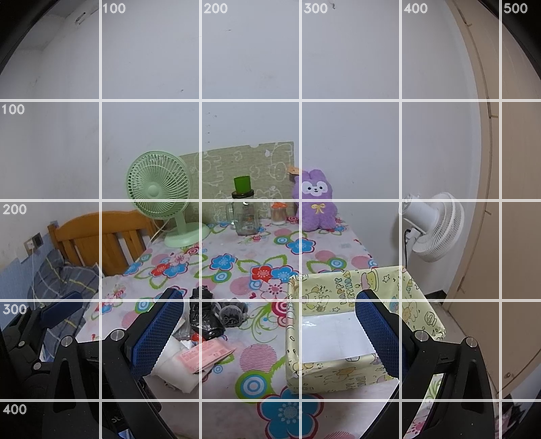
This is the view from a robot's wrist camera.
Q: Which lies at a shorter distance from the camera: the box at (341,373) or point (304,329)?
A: the box at (341,373)
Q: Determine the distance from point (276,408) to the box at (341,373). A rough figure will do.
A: 11 centimetres
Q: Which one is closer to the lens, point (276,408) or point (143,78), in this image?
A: point (276,408)
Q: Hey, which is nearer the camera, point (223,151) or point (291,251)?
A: point (291,251)
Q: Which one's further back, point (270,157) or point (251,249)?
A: point (270,157)
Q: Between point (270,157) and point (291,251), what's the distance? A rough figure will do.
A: 36 centimetres
